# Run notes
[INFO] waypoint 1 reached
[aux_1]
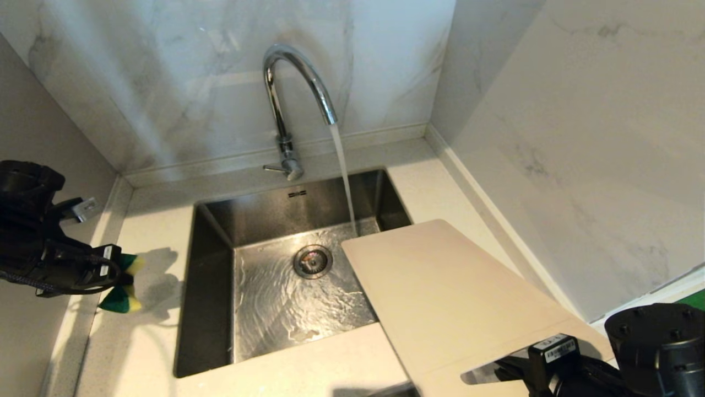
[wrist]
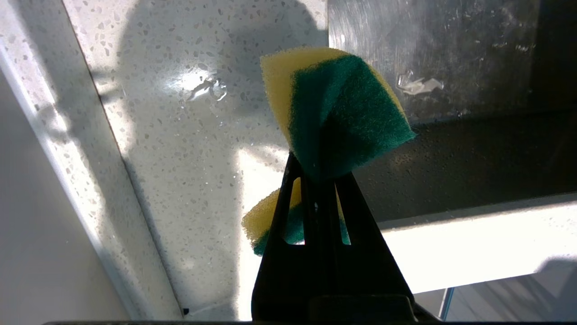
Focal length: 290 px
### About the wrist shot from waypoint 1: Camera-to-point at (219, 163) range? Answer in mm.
228 mm

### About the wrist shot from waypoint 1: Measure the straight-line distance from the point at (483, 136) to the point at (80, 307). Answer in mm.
499 mm

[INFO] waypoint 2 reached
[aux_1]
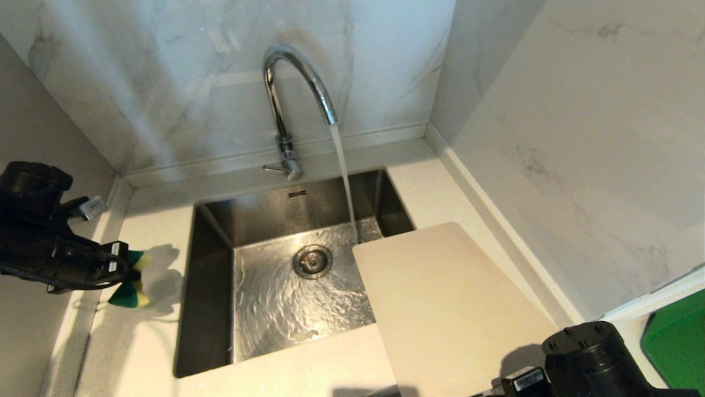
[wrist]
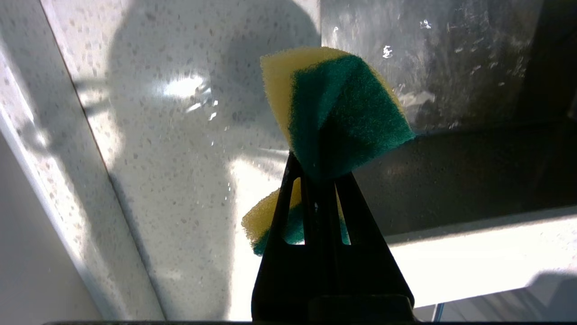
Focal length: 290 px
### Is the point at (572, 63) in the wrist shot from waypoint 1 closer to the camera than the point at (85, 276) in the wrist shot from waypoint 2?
no

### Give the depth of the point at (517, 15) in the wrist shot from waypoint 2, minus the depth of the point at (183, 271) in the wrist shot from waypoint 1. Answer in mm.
148 mm

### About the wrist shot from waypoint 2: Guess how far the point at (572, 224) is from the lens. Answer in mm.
300 mm

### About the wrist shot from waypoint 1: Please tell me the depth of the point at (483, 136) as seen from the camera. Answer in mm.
425 mm

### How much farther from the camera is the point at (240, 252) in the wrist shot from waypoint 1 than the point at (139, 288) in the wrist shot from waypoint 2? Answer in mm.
38 mm

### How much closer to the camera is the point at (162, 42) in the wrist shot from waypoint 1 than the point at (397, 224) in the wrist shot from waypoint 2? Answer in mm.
122 mm

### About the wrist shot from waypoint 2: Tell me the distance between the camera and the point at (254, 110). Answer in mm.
203 mm

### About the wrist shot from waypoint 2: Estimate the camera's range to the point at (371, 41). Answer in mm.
405 mm

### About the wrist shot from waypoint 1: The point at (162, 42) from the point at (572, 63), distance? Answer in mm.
599 mm

